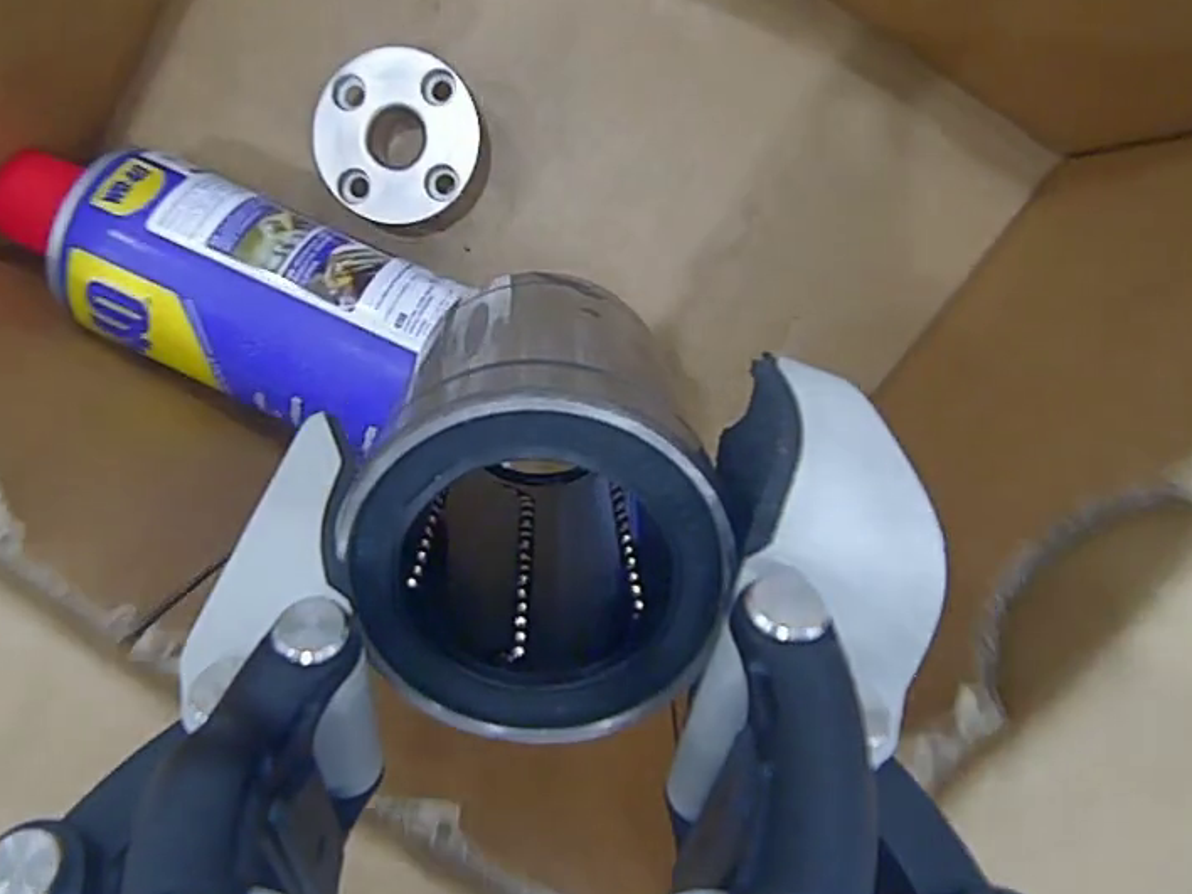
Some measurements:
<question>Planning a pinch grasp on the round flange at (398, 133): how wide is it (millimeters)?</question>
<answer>55 millimeters</answer>
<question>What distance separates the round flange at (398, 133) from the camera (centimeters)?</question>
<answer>27.3 centimeters</answer>
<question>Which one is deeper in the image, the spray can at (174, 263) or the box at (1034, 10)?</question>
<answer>The spray can</answer>
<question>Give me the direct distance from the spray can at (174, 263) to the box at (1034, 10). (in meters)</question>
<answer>0.238 meters</answer>
